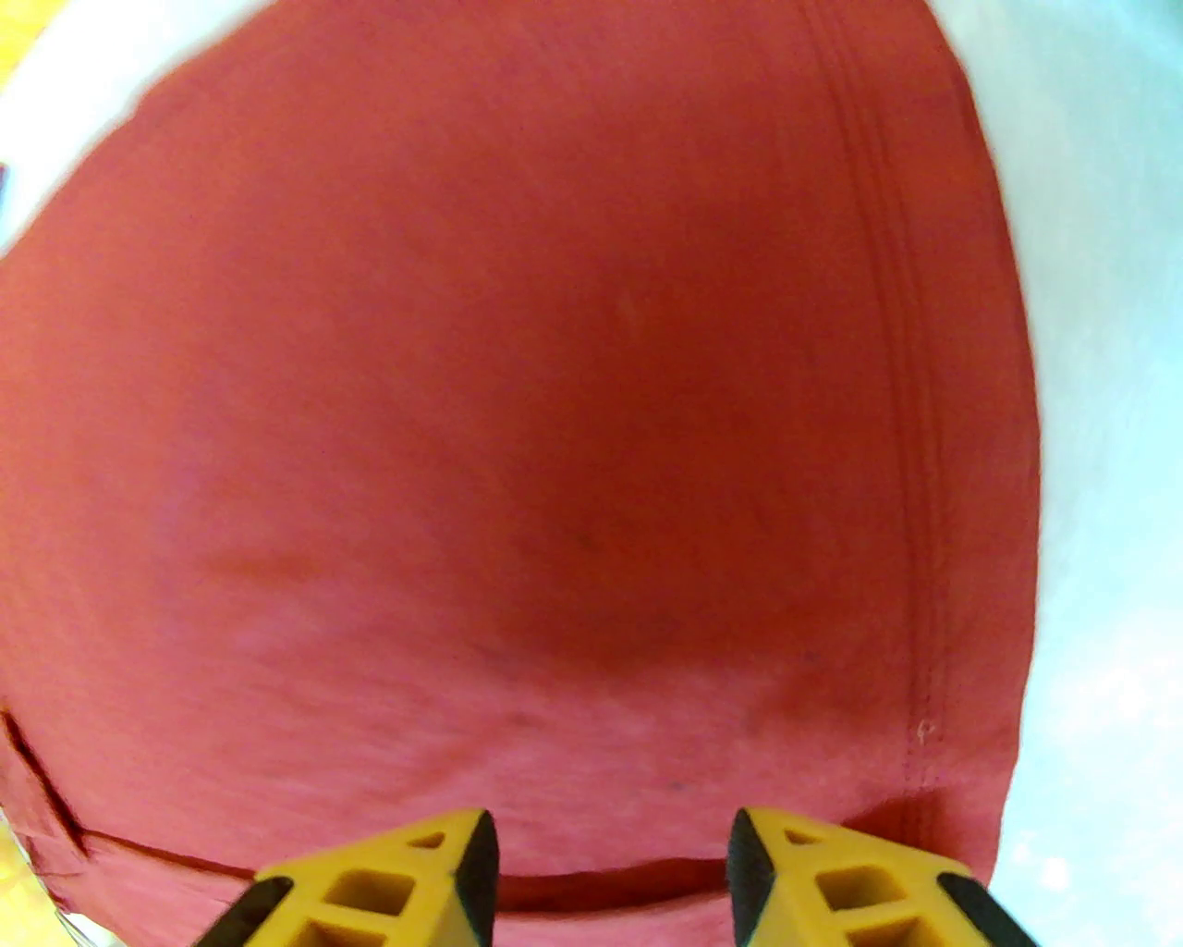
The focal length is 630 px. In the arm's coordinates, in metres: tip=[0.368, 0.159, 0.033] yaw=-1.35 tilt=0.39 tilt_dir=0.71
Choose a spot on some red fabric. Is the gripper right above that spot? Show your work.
Red fabric: pixel (515, 409)
Where the gripper would land: (633, 735)
Gap right in the picture ≈ -0.021 m
Gap up in the picture ≈ 0.062 m
Picture right, in the arm's axes = (cos(yaw), sin(yaw)) = (cos(-1.35), sin(-1.35)) = (0.219, -0.976)
Picture up, in the arm's axes = (-sin(yaw), cos(yaw)) = (0.976, 0.219)
Move = gap right * picture right + gap up * picture up = -0.021 * (0.219, -0.976) + 0.062 * (0.976, 0.219) = (0.056, 0.034) m
Target = tip + move = (0.368, 0.159) + (0.056, 0.034) = (0.424, 0.193) m
Length of the move = sqrt(0.056^2 + 0.034^2) = 0.066 m
Lined up (within 0.02 m)? 0.066 >= 0.02, so no
